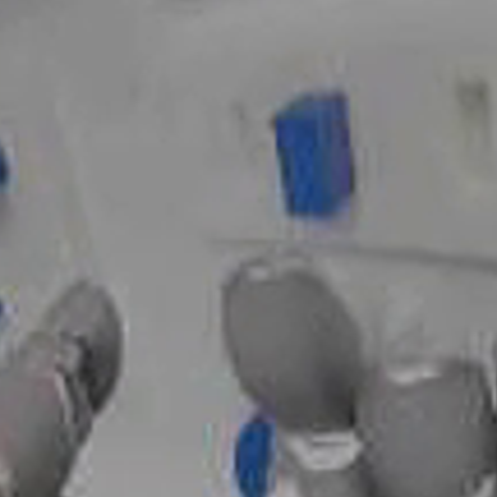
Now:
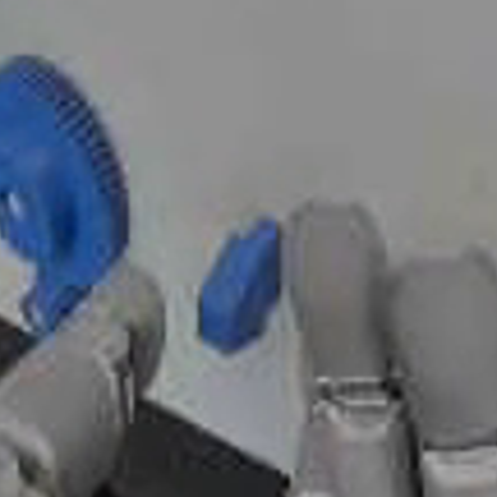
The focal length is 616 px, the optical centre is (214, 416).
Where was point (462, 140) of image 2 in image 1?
out of view
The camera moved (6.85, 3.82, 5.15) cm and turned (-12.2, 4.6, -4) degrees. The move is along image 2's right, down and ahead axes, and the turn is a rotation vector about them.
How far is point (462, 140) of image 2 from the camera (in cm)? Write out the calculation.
Match in image 1: out of view, so can't triangulate
Depth ≈ 10.3 cm
